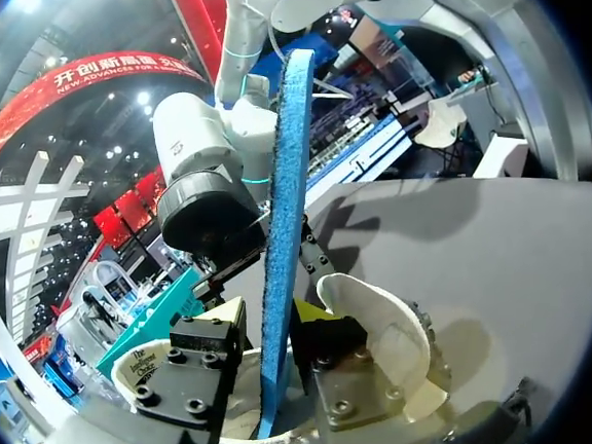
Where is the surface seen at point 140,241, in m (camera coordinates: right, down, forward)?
(-4.673, 0.592, 5.345)

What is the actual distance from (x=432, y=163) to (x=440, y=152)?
39.4cm

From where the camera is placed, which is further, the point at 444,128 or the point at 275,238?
the point at 444,128

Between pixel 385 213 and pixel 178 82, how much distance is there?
18.102ft

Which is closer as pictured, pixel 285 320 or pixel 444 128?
pixel 285 320

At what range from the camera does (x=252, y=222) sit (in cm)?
19.1

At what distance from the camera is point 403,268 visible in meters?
0.246

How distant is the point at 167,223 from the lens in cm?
13.2

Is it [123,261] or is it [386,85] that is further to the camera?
[123,261]

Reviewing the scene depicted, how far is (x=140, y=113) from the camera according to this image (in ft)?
12.712

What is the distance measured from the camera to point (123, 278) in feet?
13.657

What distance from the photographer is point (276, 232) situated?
0.068 m

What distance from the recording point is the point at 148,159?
5429mm

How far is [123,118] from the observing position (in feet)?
11.779

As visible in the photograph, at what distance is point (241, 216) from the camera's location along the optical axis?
0.173 meters

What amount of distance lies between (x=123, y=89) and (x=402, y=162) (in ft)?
17.459

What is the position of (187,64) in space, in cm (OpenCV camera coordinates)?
(-250.0, -380.8, 371.2)

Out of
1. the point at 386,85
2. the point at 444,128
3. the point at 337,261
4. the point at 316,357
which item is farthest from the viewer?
the point at 386,85

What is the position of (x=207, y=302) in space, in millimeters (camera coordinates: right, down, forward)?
(-86, 80, 192)

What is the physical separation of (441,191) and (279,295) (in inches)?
13.86

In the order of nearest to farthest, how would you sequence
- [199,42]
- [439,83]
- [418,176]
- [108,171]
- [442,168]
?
[439,83]
[442,168]
[418,176]
[199,42]
[108,171]

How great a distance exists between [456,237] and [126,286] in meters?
6.254

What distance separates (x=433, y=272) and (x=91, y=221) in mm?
8121
